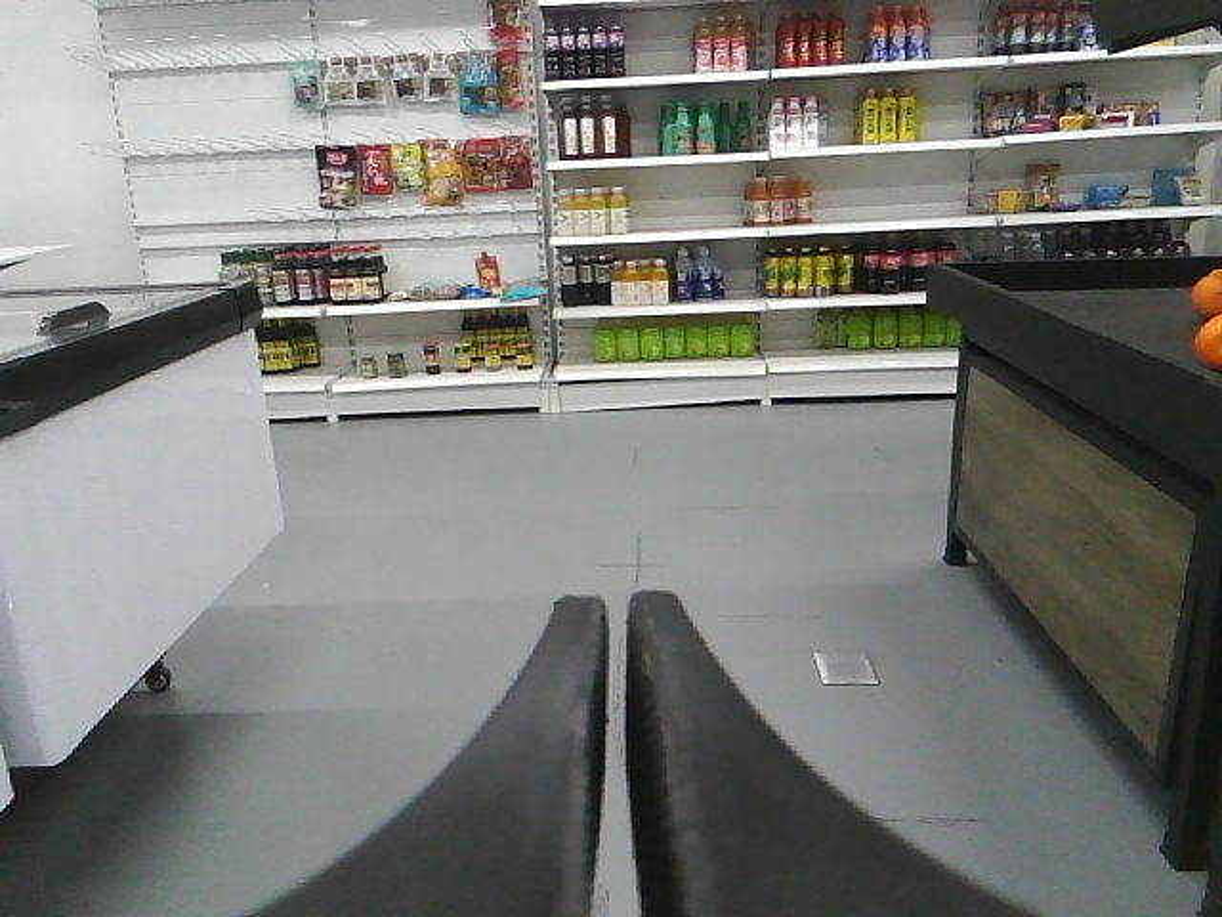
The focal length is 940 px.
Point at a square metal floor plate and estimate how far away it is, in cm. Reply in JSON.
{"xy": [837, 667], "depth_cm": 193.6}
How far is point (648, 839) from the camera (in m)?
0.095
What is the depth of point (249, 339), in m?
1.782
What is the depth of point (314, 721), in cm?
183.7
